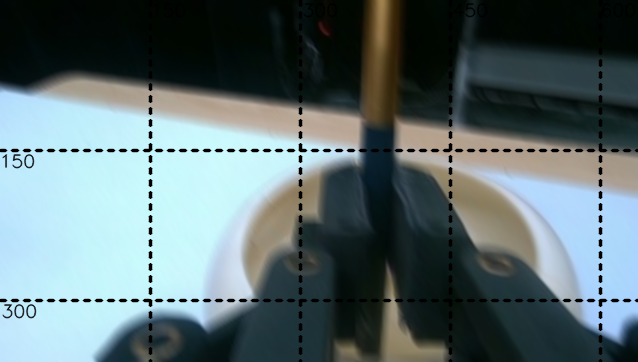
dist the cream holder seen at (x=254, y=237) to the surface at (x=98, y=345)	0.144 m.
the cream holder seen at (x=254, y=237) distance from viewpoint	0.121 m.
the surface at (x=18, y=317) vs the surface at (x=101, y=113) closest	The surface at (x=18, y=317).
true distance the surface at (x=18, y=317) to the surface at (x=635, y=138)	1.939 m.
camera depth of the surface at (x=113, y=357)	0.055 m.
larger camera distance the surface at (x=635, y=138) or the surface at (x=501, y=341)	The surface at (x=635, y=138).
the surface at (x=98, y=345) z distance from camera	0.210 m.
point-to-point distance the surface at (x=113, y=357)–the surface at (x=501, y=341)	0.052 m.
